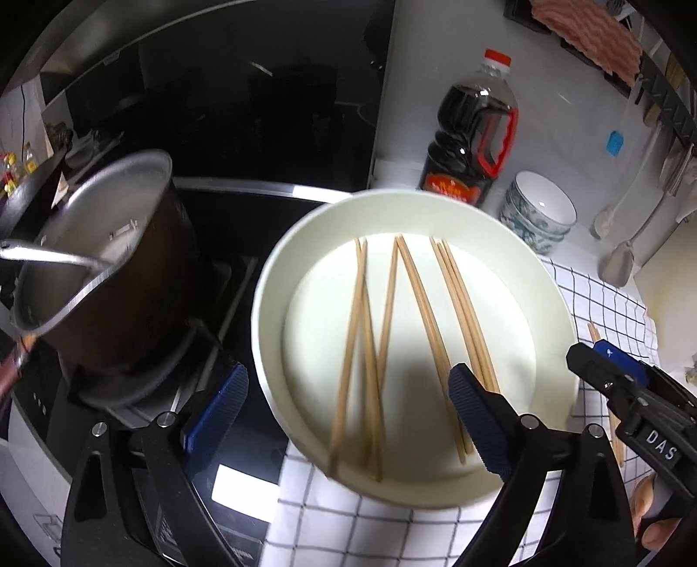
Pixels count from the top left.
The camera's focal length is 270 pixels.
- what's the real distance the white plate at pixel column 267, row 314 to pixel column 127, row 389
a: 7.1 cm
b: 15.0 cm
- b
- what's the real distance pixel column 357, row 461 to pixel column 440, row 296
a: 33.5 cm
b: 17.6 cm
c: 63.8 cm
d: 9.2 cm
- b
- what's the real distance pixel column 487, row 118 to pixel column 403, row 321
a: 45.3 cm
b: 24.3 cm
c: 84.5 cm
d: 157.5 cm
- b
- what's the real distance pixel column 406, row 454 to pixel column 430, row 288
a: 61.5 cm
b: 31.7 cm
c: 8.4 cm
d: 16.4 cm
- d
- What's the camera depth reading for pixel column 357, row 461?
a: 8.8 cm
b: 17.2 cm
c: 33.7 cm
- b
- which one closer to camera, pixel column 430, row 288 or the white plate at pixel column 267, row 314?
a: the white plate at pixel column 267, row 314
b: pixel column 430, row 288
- a
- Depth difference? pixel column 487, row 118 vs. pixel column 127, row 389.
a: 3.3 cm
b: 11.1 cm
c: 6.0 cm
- c
